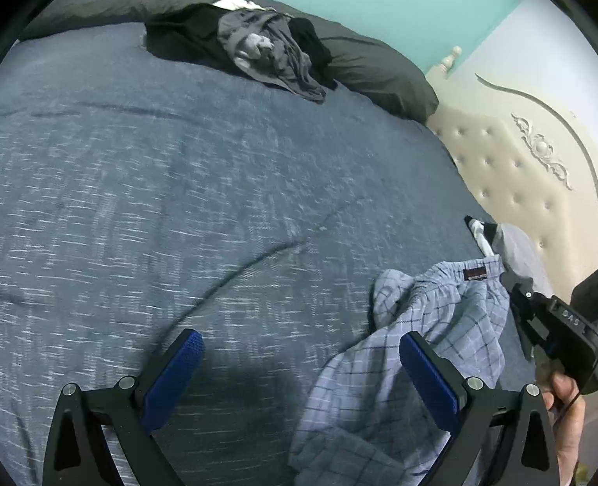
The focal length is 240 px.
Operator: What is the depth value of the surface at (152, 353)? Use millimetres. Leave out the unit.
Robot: 99
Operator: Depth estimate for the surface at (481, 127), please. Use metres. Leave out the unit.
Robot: 0.713
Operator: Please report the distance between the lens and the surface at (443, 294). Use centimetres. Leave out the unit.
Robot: 17.6
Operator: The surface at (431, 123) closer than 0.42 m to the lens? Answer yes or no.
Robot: no
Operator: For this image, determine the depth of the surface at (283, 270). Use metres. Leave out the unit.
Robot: 0.170
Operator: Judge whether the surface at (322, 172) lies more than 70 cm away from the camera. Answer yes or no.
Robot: no
